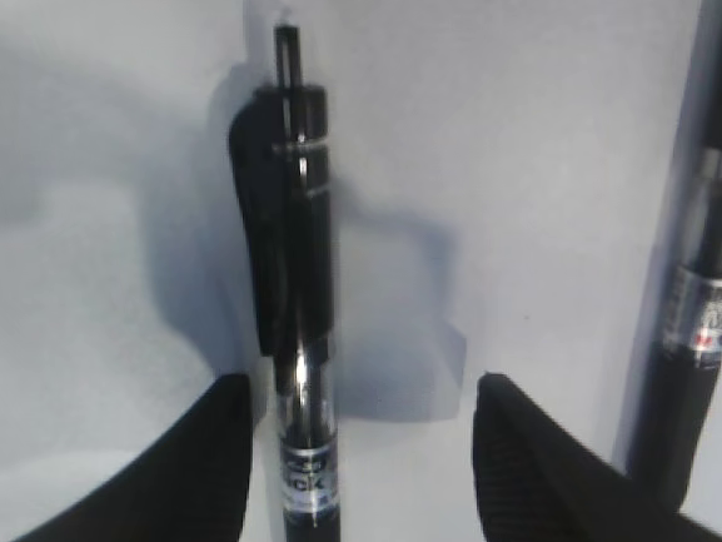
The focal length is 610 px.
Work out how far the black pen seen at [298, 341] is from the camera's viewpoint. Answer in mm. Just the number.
110
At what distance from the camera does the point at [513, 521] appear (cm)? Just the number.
9.8
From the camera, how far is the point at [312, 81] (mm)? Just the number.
101
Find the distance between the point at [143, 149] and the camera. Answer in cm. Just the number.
10.1
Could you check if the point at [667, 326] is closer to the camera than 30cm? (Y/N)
Y
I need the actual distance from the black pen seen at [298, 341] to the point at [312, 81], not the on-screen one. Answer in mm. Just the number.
45
